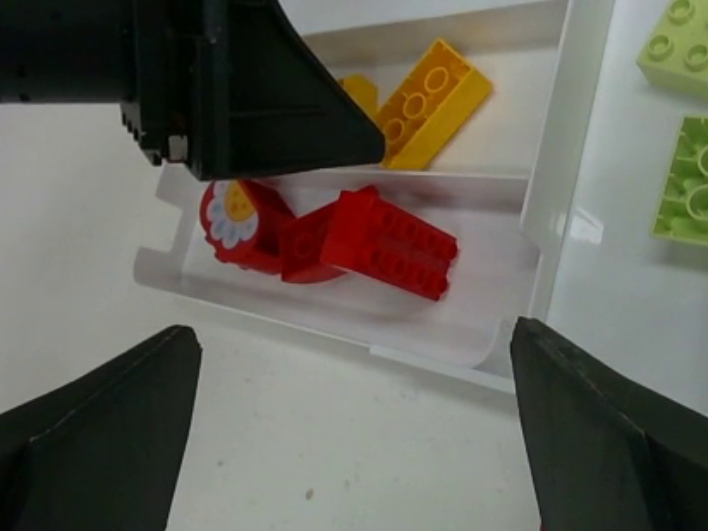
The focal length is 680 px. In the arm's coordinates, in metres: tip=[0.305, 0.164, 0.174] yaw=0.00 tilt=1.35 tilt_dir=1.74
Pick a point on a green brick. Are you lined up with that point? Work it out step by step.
Green brick: at (696, 50)
Spot straight below the gripper: (607, 423)
Gap right in the image ≈ 0.065 m
Gap up in the image ≈ 0.126 m
Image right, in the arm's axes = (cos(yaw), sin(yaw)) = (cos(0.00), sin(0.00)) = (1.000, 0.000)
Image up, in the arm's axes = (-sin(yaw), cos(yaw)) = (0.000, 1.000)
Move = gap right × image right + gap up × image up = 0.065 × (1.000, 0.000) + 0.126 × (0.000, 1.000) = (0.065, 0.126) m
New position = tip + move = (0.305, 0.164) + (0.065, 0.126) = (0.370, 0.290) m
Length of the move = √(0.065² + 0.126²) = 0.142 m
Lined up (within 0.02 m)? 0.142 ≥ 0.02, so no
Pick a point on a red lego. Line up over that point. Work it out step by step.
Red lego: at (377, 239)
Spot straight below the gripper: (607, 423)
Gap right in the image ≈ -0.061 m
Gap up in the image ≈ 0.073 m
Image right, in the arm's axes = (cos(yaw), sin(yaw)) = (cos(0.00), sin(0.00)) = (1.000, 0.000)
Image up, in the arm's axes = (-sin(yaw), cos(yaw)) = (0.000, 1.000)
Move = gap right × image right + gap up × image up = -0.061 × (1.000, 0.000) + 0.073 × (0.000, 1.000) = (-0.061, 0.073) m
New position = tip + move = (0.305, 0.164) + (-0.061, 0.073) = (0.244, 0.237) m
Length of the move = √((-0.061)² + 0.073²) = 0.095 m
Lined up before the move (within 0.02 m)? 0.095 ≥ 0.02, so no
